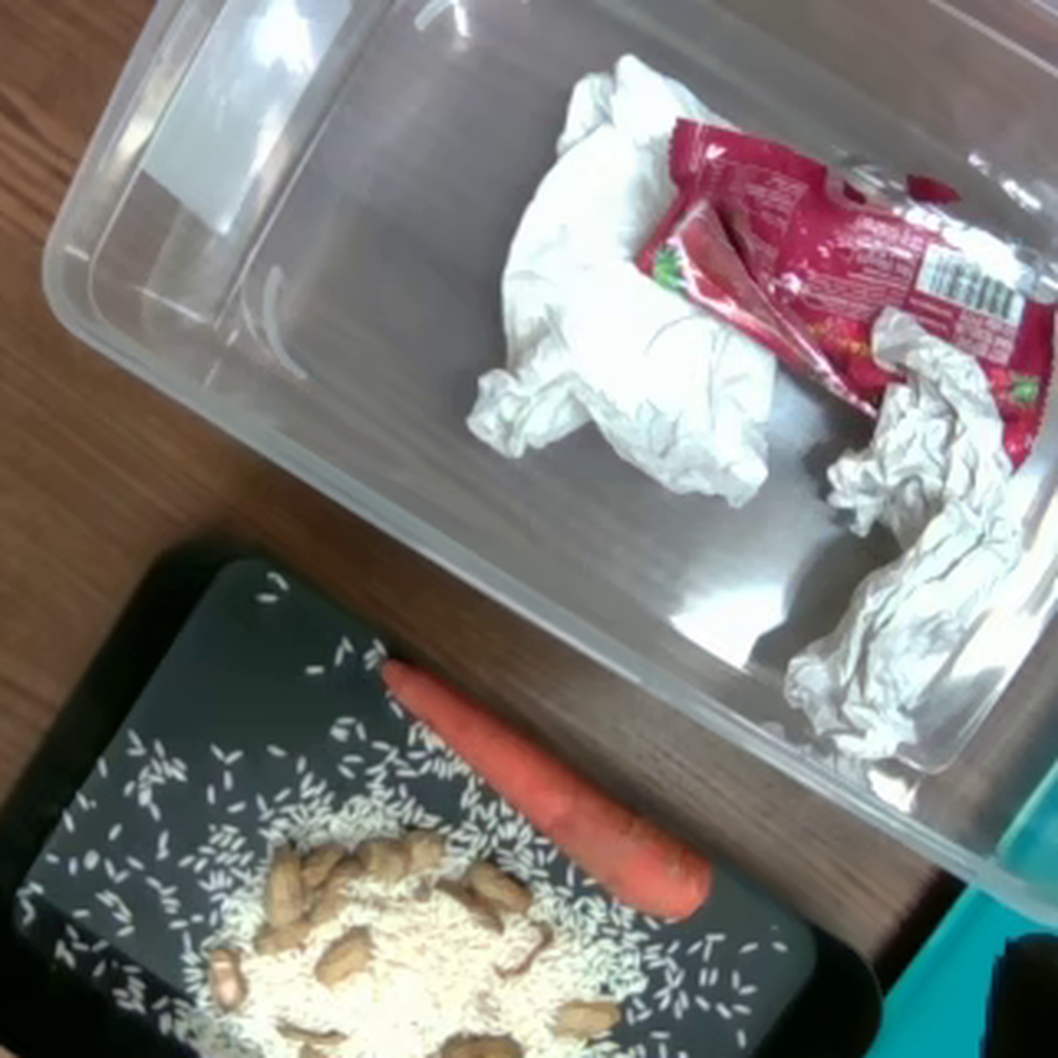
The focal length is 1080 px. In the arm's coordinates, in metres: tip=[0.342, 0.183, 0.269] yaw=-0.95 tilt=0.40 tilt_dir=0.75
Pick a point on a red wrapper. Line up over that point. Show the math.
Red wrapper: at (789, 248)
Going straight down, the gripper lands at: (520, 651)
Offset right in the image ≈ 0.077 m
Offset up in the image ≈ 0.123 m
Image right, in the arm's axes = (cos(yaw), sin(yaw)) = (cos(-0.95), sin(-0.95)) = (0.582, -0.813)
Image up, in the arm's axes = (-sin(yaw), cos(yaw)) = (0.813, 0.582)
Move = offset right · image right + offset up · image up = 0.077 · (0.582, -0.813) + 0.123 · (0.813, 0.582) = (0.145, 0.009) m
New position = tip + move = (0.342, 0.183) + (0.145, 0.009) = (0.487, 0.192) m
Distance to move = √(0.145² + 0.009²) = 0.145 m
Lined up already (within 0.02 m)? 0.145 ≥ 0.02, so no
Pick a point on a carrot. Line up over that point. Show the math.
Carrot: at (634, 858)
Going straight down, the gripper lands at: (520, 651)
Offset right in the image ≈ 0.038 m
Offset up in the image ≈ -0.063 m
Image right, in the arm's axes = (cos(yaw), sin(yaw)) = (cos(-0.95), sin(-0.95)) = (0.582, -0.813)
Image up, in the arm's axes = (-sin(yaw), cos(yaw)) = (0.813, 0.582)
Move = offset right · image right + offset up · image up = 0.038 · (0.582, -0.813) + (-0.063) · (0.813, 0.582) = (-0.029, -0.068) m
New position = tip + move = (0.342, 0.183) + (-0.029, -0.068) = (0.313, 0.115) m
Distance to move = √((-0.029)² + (-0.068)²) = 0.074 m
Lined up already (within 0.02 m)? 0.074 ≥ 0.02, so no
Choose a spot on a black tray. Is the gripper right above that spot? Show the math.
Black tray: at (232, 670)
Going straight down, the gripper lands at: (520, 651)
Offset right in the image ≈ -0.100 m
Offset up in the image ≈ -0.008 m
Image right, in the arm's axes = (cos(yaw), sin(yaw)) = (cos(-0.95), sin(-0.95)) = (0.582, -0.813)
Image up, in the arm's axes = (-sin(yaw), cos(yaw)) = (0.813, 0.582)
Move = offset right · image right + offset up · image up = -0.100 · (0.582, -0.813) + (-0.008) · (0.813, 0.582) = (-0.065, 0.077) m
New position = tip + move = (0.342, 0.183) + (-0.065, 0.077) = (0.277, 0.260) m
Distance to move = √((-0.065)² + 0.077²) = 0.101 m
Lined up (within 0.02 m)? 0.101 ≥ 0.02, so no
